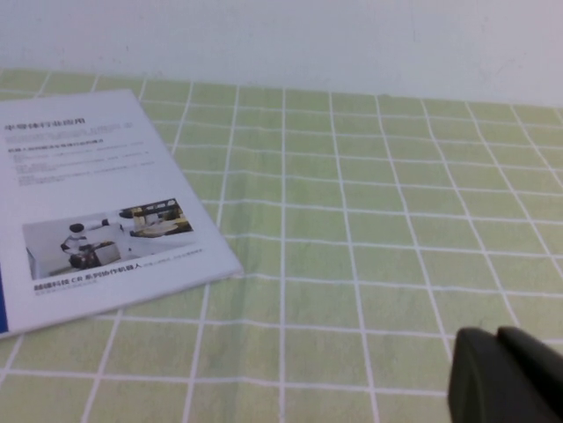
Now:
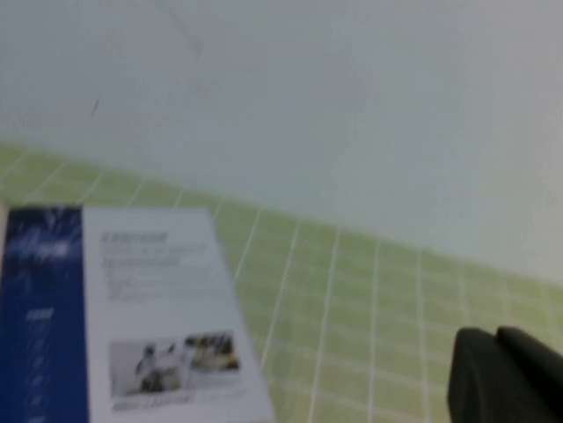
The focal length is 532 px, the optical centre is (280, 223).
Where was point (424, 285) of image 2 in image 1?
[388, 126]
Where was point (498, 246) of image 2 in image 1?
[461, 73]
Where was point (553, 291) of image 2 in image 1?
[528, 112]
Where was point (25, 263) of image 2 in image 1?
out of view
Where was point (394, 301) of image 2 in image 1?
[358, 145]
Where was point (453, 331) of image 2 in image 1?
[428, 162]
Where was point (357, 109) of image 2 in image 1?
out of view
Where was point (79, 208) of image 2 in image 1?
out of view
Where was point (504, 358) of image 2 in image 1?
on the gripper
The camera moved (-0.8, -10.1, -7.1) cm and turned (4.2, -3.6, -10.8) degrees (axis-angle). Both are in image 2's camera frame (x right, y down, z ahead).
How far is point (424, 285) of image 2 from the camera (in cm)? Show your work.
Match in image 1: (388, 126)
Lens distortion: small
Without the rotation = (388, 126) rotated by (-4.2, 3.6, 10.8) degrees = (435, 190)
Parallax in y = 190 - 285 = -95 px
Pixels from centre = 190 - 223 = -33 px
Depth = (focal length * move down - pixels from centre * move ahead) / parallax = (532 * (-10.1) - (-33) * (-7.1)) / (-95) = (-5373.2 - 234.3) / (-95) = -5607.5 / (-95) = 59.0 cm
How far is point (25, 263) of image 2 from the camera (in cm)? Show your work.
Match in image 1: out of view, so can't triangulate
Estimated depth: about 50.5 cm
